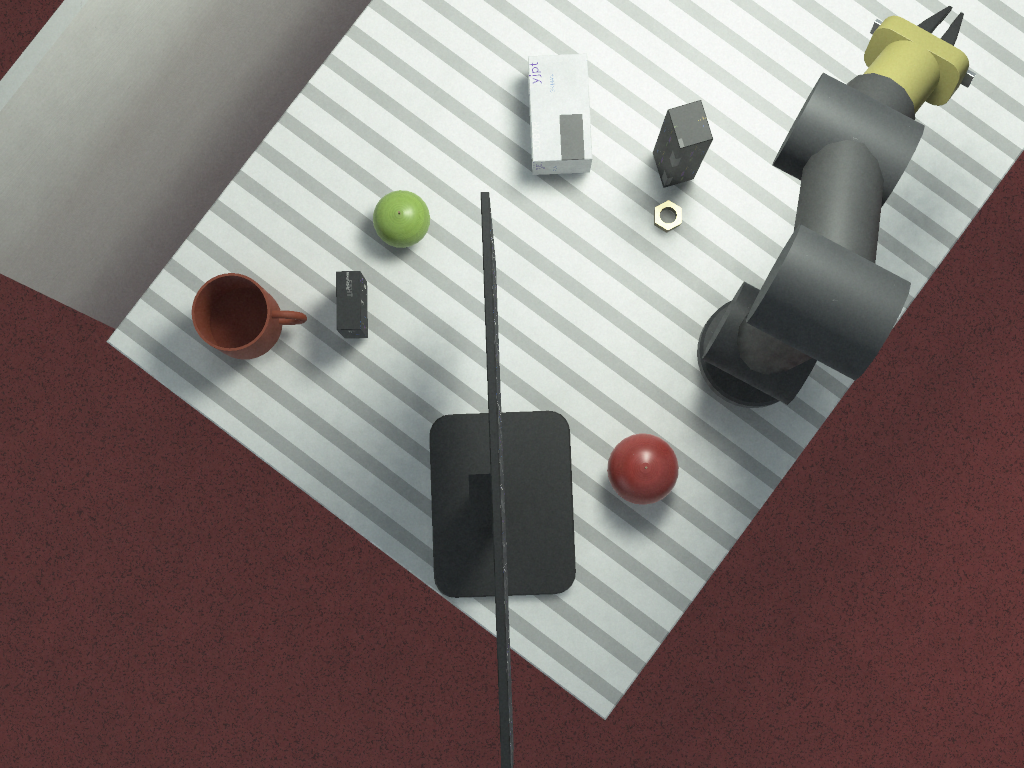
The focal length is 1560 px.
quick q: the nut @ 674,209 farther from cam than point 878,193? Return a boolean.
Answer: True
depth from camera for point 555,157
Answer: 1.85 metres.
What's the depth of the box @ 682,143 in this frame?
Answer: 1.72 metres.
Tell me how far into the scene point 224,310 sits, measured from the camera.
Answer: 1.90 metres.
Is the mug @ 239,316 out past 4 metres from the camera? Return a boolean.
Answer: False
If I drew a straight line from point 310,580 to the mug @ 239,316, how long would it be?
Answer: 0.96 metres.
